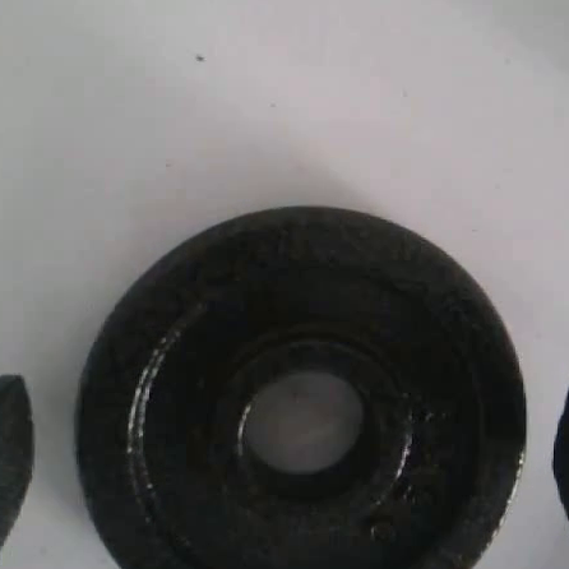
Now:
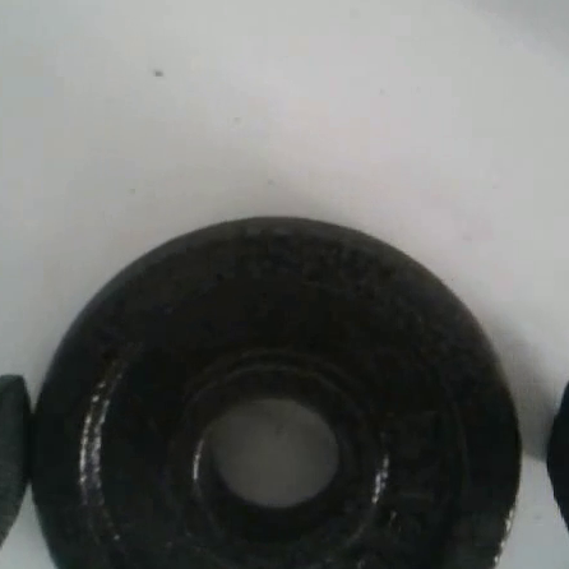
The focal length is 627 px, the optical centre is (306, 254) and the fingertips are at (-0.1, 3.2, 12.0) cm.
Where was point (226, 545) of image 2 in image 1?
[260, 506]
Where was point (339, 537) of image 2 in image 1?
[364, 503]
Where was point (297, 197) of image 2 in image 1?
[323, 184]
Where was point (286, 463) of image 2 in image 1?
[312, 434]
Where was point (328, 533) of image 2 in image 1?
[352, 499]
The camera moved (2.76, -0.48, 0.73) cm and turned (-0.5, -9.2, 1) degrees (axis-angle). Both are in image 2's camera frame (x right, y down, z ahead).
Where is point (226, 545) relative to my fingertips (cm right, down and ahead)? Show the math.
Same point in image 1: (260, 506)
Lens distortion: small
Without the rotation = (260, 506) rotated by (0.5, 9.2, -1) degrees = (365, 500)
Shift in x = 365 - 226 = 139 px
Pixels from centre = 365 - 306 = 59 px
Depth = (focal length × move right - pixels from centre × move ahead) / shift = (627 × 2.76 - 59 × 0.73) / 139 = (1730.52 - 43.07) / 139 = 1687.45 / 139 = 12.1 cm
Right of the camera = (x - centre x) × depth / focal length = (226 - 306) × 12.1 / 627 = -1.5 cm
Down from the camera = (y - centre y) × depth / focal length = (545 - 254) × 12.1 / 627 = 5.6 cm
From the fingertips = (right, down, depth) - fingertips = (-1.5, 5.6, 12.1) - (-0.1, 3.2, 12.0) = (-1.4, 2.4, 0.1) cm
Between the fingers? no
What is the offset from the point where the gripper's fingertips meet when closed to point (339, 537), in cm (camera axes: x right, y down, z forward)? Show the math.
Same point in image 1: (364, 503)
Lens distortion: small
Without the rotation = (364, 503) rotated by (0.5, 9.2, -1) degrees = (472, 502)
Shift in x = 472 - 339 = 133 px
Pixels from centre = 472 - 306 = 166 px
Depth = (focal length × move right - pixels from centre × move ahead) / shift = (627 × 2.76 - 166 × 0.73) / 133 = (1730.52 - 121.18) / 133 = 1609.34 / 133 = 12.1 cm
Right of the camera = (x - centre x) × depth / focal length = (339 - 306) × 12.1 / 627 = 0.6 cm
Down from the camera = (y - centre y) × depth / focal length = (537 - 254) × 12.1 / 627 = 5.5 cm
From the fingertips = (right, down, depth) - fingertips = (0.6, 5.5, 12.1) - (-0.1, 3.2, 12.0) = (0.7, 2.3, 0.1) cm
Between the fingers? no
